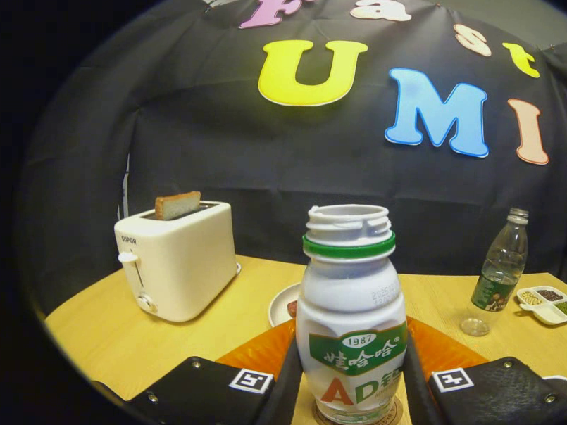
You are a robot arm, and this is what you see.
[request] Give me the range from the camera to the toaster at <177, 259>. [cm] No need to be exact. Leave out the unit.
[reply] 29
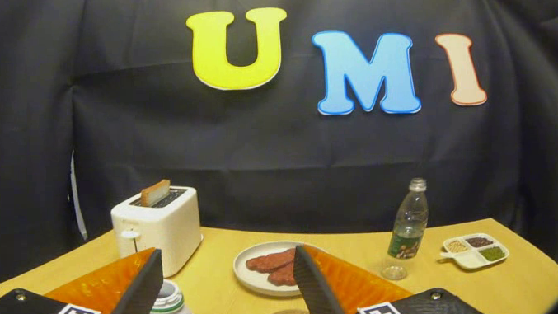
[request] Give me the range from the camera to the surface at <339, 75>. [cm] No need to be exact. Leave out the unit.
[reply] 76
